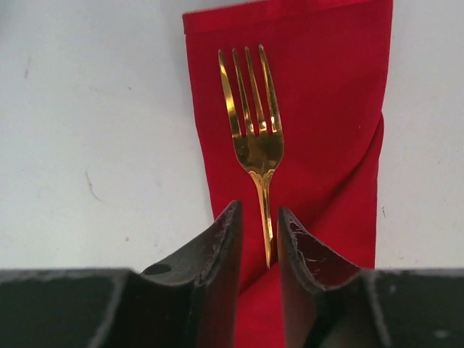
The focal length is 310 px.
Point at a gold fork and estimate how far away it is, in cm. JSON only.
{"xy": [258, 148], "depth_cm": 16.4}
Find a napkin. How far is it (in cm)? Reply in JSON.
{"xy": [322, 36], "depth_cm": 15.1}
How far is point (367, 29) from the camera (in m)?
0.151
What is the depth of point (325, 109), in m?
0.164
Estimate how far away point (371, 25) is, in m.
0.150
